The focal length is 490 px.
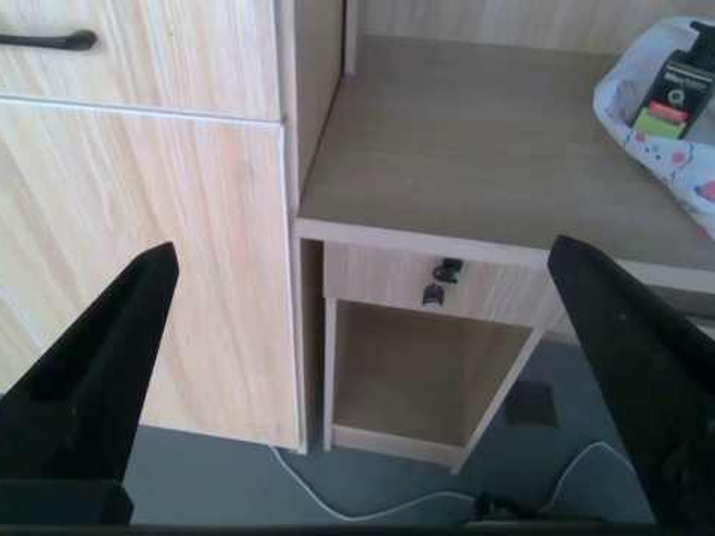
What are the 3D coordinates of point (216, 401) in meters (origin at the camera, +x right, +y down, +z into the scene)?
(-0.266, 0.254, 0.893)

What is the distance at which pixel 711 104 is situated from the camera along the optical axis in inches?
26.34

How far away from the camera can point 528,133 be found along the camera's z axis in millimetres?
660

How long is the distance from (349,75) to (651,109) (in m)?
0.40

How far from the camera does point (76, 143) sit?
0.49 meters

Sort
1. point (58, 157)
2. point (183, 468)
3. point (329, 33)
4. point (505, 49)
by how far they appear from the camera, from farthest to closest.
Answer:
point (183, 468), point (505, 49), point (329, 33), point (58, 157)

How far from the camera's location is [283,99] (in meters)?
0.44

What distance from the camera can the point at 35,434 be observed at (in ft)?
0.23

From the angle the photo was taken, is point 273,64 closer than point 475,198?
Yes

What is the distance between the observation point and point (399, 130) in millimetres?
649

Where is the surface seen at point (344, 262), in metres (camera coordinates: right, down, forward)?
(-0.016, -0.005, 0.587)

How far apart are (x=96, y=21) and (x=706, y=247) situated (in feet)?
2.08

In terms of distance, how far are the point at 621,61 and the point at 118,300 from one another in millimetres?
739

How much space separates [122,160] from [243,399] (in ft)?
1.70

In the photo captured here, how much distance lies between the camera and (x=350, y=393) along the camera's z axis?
104.0cm

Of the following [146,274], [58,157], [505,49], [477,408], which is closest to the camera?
[146,274]

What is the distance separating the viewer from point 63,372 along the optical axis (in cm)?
8.3

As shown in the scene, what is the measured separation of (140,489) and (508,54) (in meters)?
1.09

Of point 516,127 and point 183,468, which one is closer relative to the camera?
point 516,127

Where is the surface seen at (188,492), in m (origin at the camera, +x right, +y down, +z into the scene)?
(-0.363, 0.483, 1.002)

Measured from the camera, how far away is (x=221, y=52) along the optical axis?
0.41 m

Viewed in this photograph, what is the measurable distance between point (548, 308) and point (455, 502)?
0.61m
